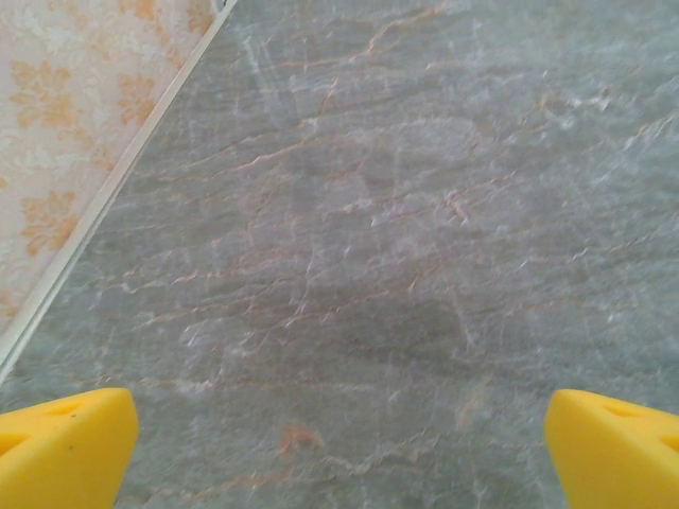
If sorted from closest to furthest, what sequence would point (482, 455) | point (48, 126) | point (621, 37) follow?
1. point (482, 455)
2. point (621, 37)
3. point (48, 126)

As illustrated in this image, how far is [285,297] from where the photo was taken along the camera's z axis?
0.22m

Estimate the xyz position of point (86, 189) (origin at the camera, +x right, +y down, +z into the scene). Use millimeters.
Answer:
(-212, -57, 353)

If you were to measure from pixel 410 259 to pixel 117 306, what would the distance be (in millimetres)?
167

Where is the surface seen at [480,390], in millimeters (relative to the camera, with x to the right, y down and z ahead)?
(62, 57, 176)

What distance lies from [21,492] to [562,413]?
10.1 centimetres

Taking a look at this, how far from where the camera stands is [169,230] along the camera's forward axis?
0.26 meters

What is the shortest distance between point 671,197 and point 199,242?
25.0cm

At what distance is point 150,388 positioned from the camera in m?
0.21

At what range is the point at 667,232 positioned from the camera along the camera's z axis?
0.19 metres

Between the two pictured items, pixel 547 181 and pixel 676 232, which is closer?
pixel 676 232

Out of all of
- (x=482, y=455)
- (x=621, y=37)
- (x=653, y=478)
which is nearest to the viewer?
(x=653, y=478)

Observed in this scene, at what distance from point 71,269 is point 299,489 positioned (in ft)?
0.65

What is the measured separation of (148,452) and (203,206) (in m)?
0.14

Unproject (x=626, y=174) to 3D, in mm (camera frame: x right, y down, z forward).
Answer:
(151, -42, 214)

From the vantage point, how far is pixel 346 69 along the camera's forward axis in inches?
12.03

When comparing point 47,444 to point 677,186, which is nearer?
point 47,444

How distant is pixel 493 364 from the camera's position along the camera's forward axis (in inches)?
7.09

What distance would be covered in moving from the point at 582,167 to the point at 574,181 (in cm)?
1.1

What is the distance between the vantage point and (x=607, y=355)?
6.79 inches

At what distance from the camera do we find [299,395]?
0.626 feet

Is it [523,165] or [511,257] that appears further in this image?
[523,165]

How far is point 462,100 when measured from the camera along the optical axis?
265mm
